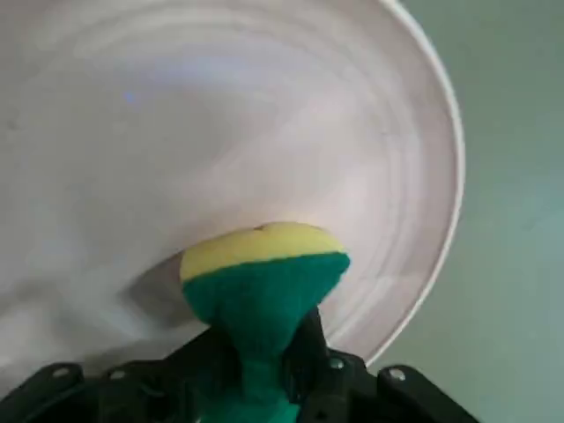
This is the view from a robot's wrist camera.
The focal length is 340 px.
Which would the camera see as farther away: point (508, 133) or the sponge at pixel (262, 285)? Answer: Point (508, 133) is deeper.
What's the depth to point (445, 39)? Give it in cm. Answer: Its depth is about 14.2 cm.
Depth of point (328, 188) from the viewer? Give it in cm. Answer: Roughly 14.7 cm from the viewpoint.
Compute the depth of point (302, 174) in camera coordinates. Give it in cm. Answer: I'd estimate 14.0 cm.
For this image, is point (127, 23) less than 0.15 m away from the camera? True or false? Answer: true
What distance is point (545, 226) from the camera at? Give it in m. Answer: About 0.230 m.
